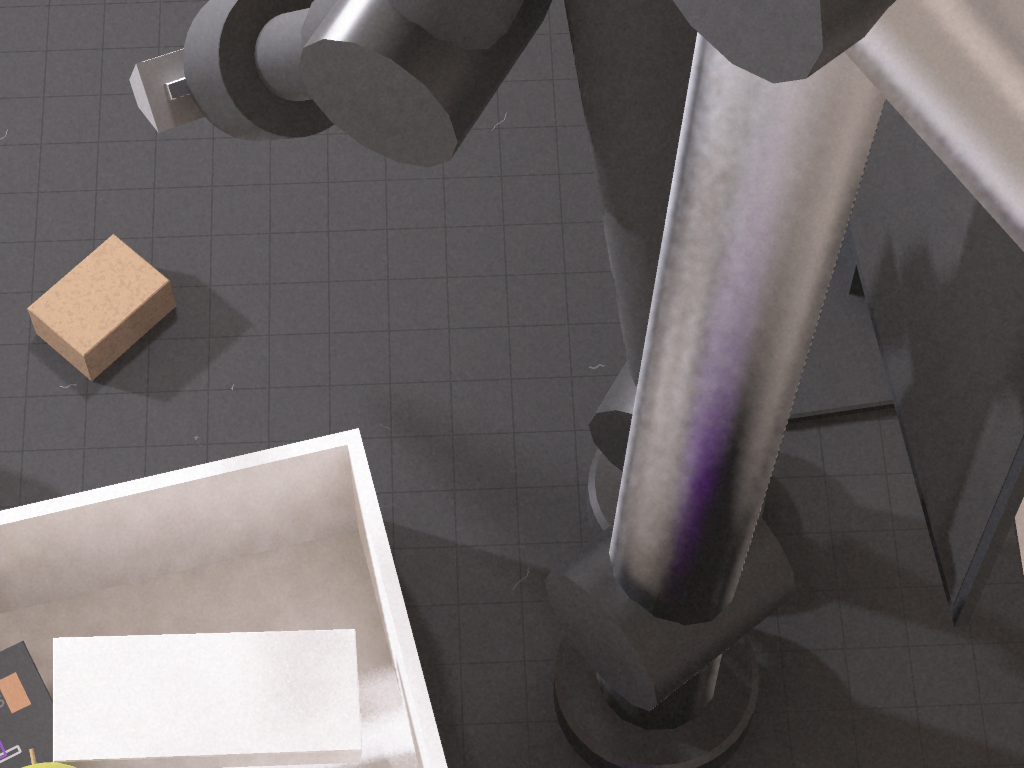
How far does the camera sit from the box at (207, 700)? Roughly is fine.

1.4 meters

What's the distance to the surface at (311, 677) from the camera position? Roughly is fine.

1.4 meters

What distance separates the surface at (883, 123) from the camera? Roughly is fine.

1.4 meters

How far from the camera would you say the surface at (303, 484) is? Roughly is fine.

1.4 meters

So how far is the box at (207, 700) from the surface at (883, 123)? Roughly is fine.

0.5 meters

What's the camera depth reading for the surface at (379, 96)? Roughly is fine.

1.1 meters

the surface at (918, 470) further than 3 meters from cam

Nope

